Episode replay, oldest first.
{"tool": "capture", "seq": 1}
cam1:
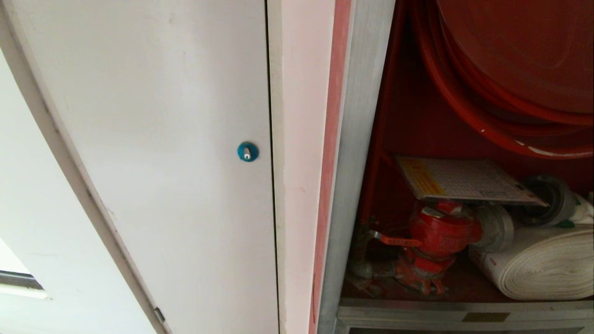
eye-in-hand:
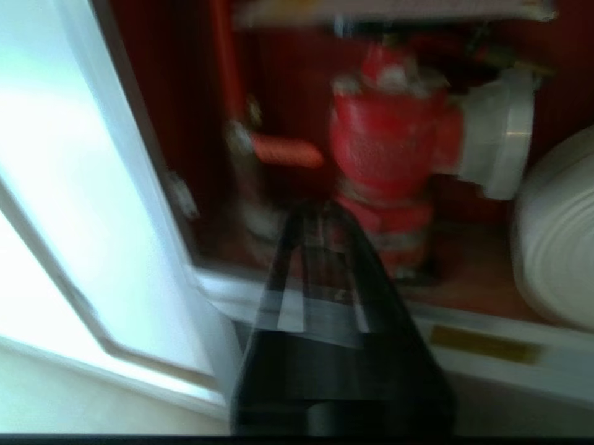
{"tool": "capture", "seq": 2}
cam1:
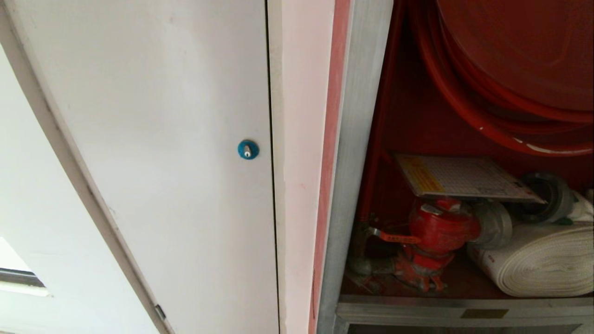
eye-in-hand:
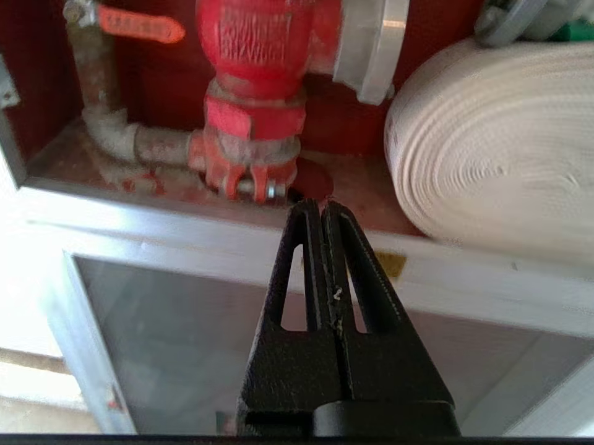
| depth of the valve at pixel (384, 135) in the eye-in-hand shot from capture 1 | 0.319 meters |
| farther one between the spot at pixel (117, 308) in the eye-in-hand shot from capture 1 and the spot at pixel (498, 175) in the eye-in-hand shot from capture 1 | the spot at pixel (117, 308) in the eye-in-hand shot from capture 1 |
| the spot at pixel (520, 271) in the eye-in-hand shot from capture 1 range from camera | 0.354 meters |
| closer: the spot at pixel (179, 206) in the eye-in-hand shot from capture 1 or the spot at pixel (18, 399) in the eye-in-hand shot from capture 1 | the spot at pixel (179, 206) in the eye-in-hand shot from capture 1 |
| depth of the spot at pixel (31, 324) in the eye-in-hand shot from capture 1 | 1.358 meters |
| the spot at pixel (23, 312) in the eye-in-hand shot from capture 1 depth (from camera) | 1.298 meters |
